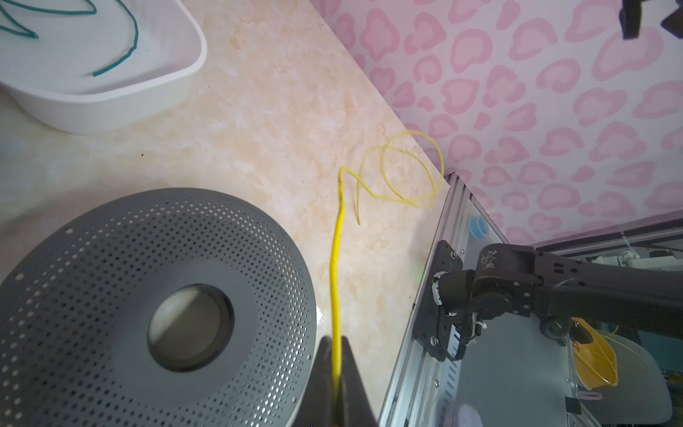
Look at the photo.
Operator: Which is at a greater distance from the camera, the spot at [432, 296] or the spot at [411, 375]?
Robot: The spot at [432, 296]
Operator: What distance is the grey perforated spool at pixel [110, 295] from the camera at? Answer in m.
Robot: 0.152 m
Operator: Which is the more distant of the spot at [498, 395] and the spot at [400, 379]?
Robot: The spot at [498, 395]
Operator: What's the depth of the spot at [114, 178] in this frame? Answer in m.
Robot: 0.226 m
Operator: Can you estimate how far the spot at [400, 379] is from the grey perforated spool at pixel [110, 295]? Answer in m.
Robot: 0.341 m
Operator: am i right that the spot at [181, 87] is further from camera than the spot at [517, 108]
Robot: Nope
